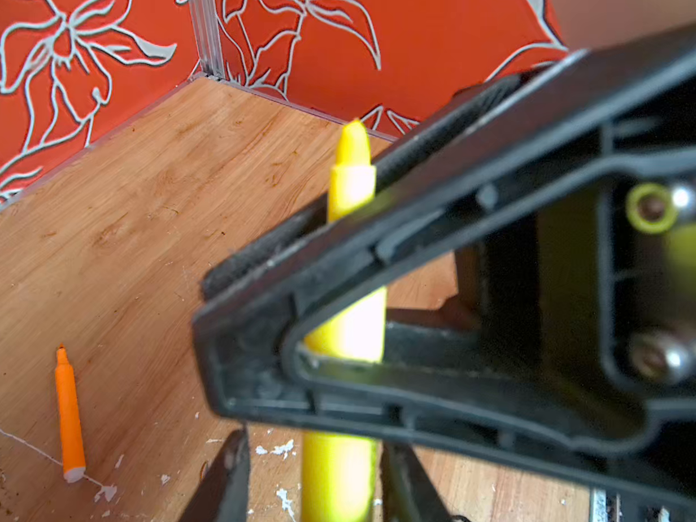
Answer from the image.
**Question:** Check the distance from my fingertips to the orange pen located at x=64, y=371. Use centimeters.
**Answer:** 35.7

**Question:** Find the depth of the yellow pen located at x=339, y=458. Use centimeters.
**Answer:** 7.8

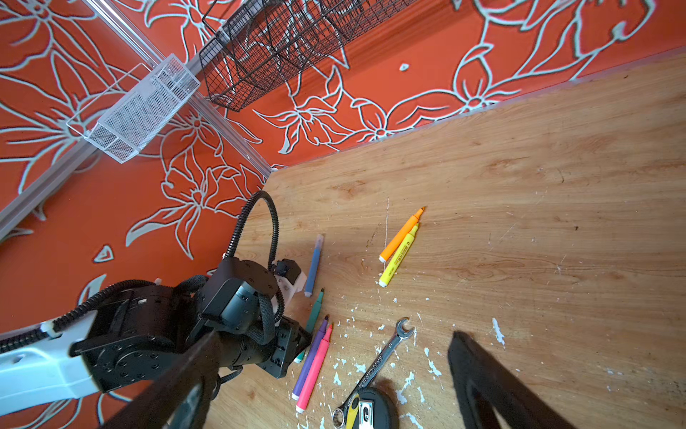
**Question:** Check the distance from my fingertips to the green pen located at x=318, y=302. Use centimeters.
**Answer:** 38.8

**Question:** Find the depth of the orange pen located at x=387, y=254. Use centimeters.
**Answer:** 43.1

